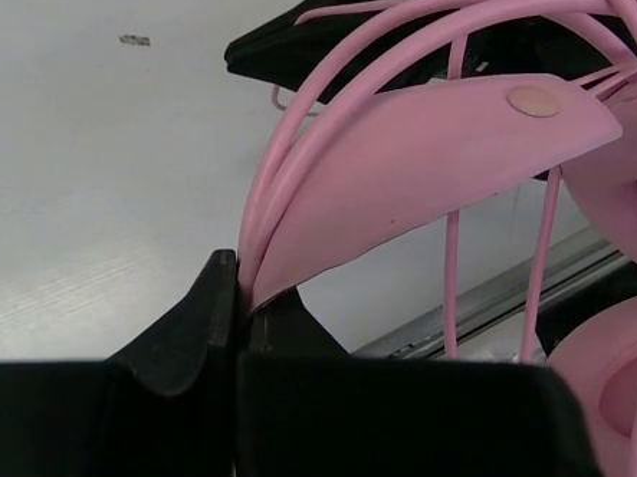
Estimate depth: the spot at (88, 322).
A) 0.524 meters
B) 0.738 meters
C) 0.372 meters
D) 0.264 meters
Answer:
A) 0.524 meters
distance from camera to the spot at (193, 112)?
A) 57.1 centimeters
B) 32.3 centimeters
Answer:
A) 57.1 centimeters
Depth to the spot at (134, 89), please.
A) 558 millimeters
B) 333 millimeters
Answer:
A) 558 millimeters
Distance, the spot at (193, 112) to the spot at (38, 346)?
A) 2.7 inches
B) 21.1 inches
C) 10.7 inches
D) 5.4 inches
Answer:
C) 10.7 inches
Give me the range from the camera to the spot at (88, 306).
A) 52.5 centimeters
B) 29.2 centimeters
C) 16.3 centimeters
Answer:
A) 52.5 centimeters
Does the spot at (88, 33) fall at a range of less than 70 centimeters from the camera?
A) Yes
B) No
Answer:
A) Yes
